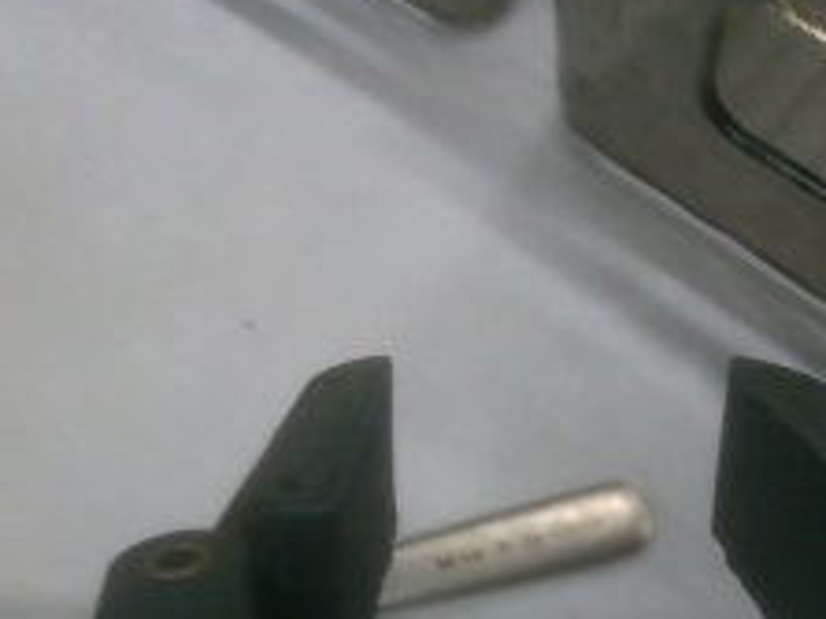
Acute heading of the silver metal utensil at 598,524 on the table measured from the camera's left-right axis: 12 degrees
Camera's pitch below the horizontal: 65 degrees
